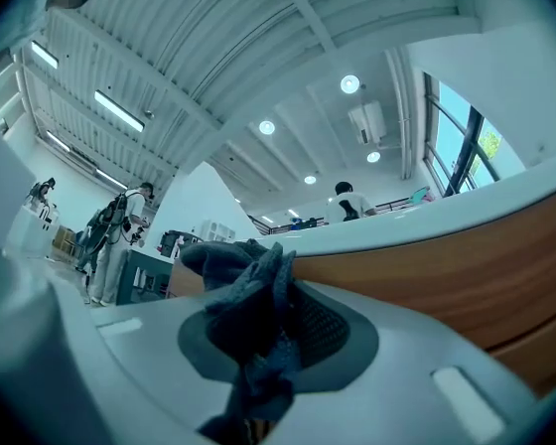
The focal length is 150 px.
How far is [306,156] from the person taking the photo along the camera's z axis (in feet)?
22.003

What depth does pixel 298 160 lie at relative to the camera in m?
7.055

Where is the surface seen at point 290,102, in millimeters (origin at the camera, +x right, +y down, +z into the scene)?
(400, -4082, 4191)

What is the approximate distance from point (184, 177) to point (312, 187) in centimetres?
633.9

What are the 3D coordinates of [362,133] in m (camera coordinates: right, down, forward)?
(2.676, -2.758, 3.818)

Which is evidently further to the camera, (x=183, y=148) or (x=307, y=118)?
(x=307, y=118)

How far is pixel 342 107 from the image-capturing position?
4.026 metres

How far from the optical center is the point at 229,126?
1.948m

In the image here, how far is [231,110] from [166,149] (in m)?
1.935

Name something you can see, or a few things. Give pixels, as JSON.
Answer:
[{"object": "cloth", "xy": [254, 298]}]

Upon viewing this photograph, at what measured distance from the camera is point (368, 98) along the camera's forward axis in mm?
3312

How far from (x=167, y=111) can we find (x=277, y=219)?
7.528m

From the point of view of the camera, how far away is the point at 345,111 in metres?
4.135

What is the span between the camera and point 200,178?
398.2cm

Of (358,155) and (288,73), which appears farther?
(358,155)

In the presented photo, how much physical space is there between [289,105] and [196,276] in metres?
5.849

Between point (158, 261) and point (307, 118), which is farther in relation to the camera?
point (307, 118)

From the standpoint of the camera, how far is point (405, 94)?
7.843ft
